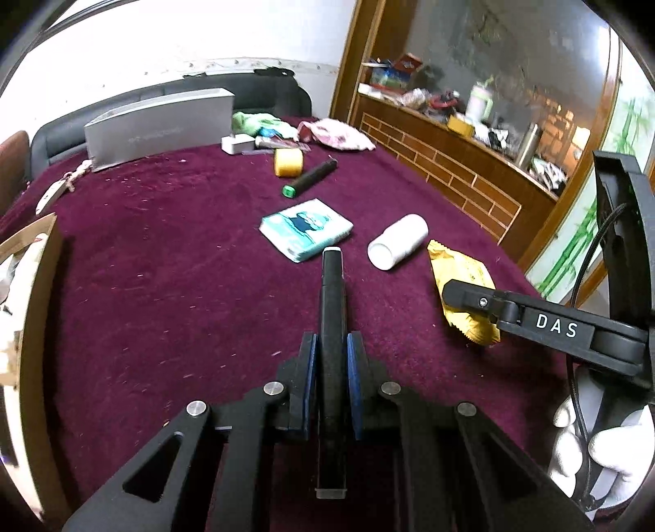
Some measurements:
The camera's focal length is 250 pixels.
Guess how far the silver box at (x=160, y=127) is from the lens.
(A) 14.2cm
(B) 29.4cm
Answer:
B
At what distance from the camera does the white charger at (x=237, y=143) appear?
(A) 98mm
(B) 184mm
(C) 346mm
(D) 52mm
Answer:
C
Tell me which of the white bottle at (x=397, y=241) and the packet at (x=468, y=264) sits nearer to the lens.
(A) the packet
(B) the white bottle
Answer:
A
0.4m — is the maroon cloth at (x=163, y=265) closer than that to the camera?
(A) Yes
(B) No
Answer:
A
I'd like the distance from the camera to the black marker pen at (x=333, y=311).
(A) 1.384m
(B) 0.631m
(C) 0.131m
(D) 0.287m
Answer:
C
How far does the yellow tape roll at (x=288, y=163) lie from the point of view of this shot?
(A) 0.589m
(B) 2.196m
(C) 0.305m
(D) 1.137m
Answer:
C
